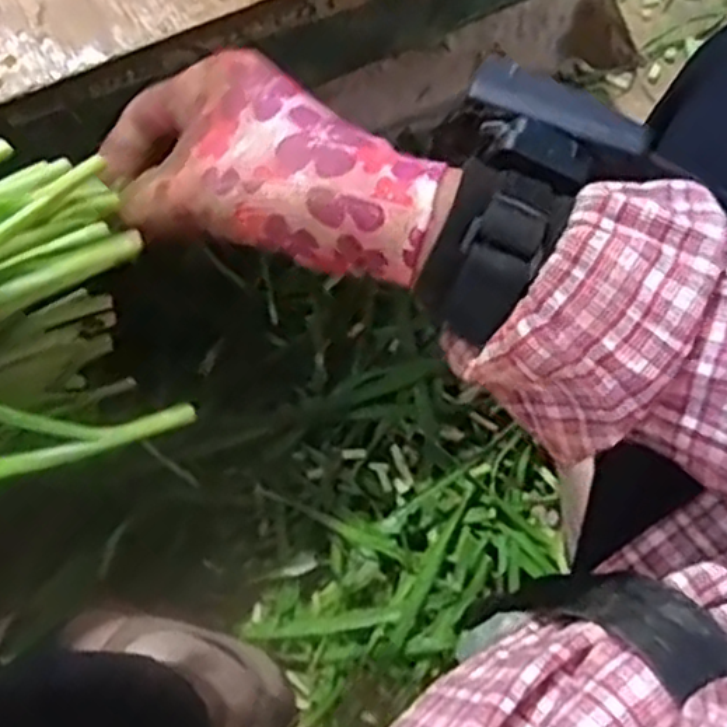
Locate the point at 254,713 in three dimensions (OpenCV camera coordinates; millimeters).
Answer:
(-73, 230, 628)

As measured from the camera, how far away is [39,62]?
42.5 cm

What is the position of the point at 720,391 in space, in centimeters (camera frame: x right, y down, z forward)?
(11.9, 0.9, 31.2)

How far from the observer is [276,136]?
1.048ft

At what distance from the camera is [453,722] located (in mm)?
355

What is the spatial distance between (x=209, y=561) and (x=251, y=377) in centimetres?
14.6

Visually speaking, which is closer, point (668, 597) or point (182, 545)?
point (668, 597)

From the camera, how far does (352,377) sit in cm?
72.5

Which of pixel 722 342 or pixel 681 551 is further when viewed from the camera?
pixel 681 551

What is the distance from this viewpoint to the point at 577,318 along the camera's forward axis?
31.1 centimetres

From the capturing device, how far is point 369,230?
320 millimetres

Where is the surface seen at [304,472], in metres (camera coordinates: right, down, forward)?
(-0.047, 0.084, 0.728)

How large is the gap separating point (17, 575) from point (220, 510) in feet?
0.527

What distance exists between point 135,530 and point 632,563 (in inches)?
16.58

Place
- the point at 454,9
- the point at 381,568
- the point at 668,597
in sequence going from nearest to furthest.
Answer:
1. the point at 668,597
2. the point at 454,9
3. the point at 381,568

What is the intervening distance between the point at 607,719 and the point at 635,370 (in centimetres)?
11.5

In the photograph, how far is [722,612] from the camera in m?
0.364

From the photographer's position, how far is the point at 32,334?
36.0 centimetres

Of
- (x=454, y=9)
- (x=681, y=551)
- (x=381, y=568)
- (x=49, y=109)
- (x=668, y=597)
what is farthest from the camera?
(x=381, y=568)

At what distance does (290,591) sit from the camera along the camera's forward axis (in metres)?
0.723

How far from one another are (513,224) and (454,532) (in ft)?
1.491

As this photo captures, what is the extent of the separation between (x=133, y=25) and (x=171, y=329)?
322 mm

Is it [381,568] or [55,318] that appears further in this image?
[381,568]
